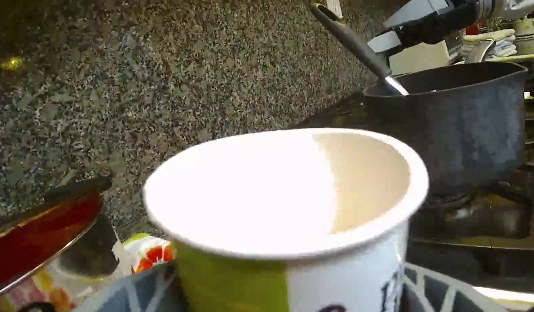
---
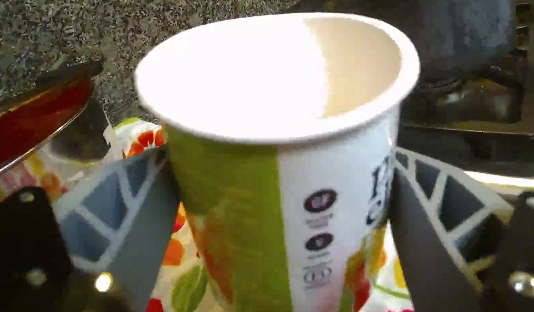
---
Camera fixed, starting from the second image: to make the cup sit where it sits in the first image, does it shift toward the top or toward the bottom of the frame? toward the bottom
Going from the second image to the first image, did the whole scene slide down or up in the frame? down
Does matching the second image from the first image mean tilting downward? yes
